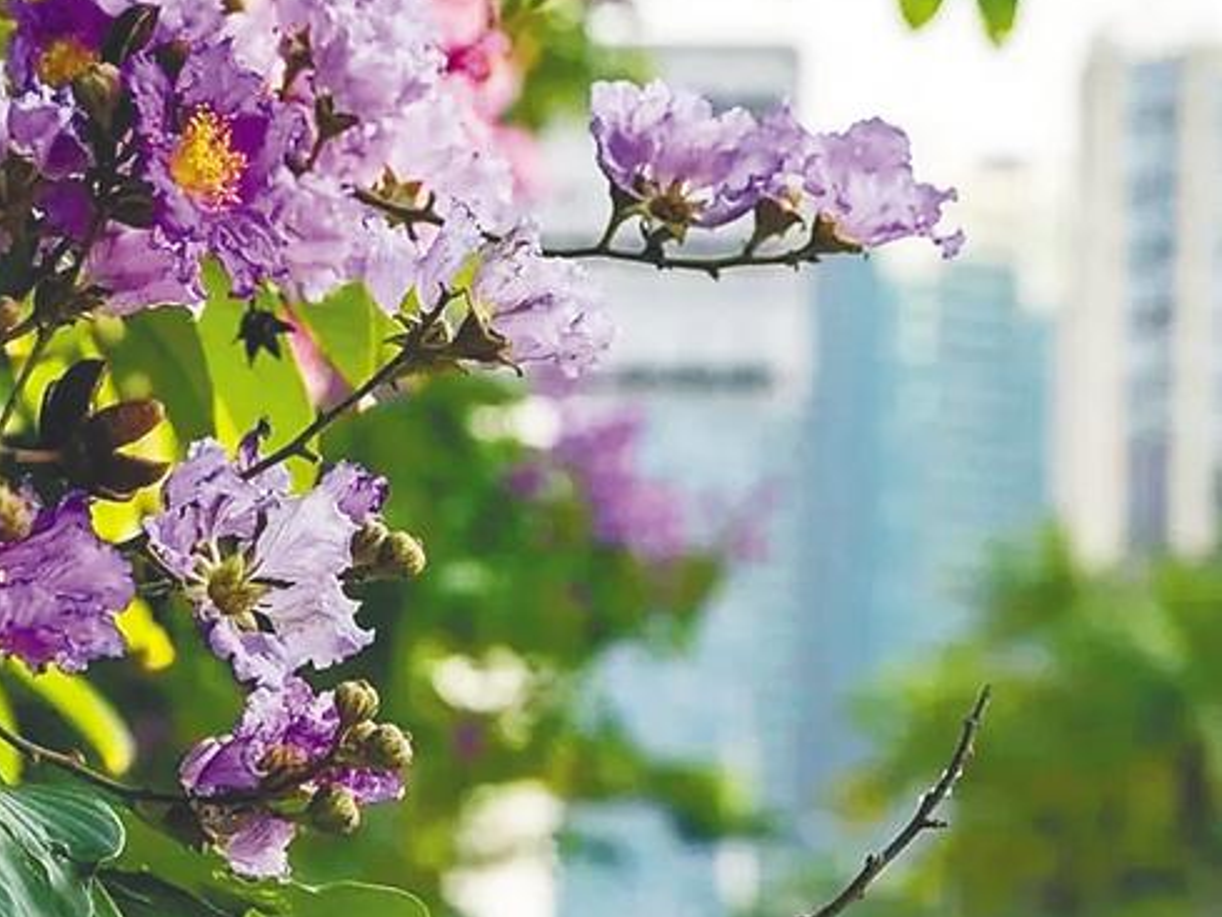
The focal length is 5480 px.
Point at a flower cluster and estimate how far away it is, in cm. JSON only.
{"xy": [760, 171], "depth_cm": 165.2}
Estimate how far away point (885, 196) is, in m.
1.635
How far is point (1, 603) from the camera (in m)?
1.545
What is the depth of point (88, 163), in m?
1.535
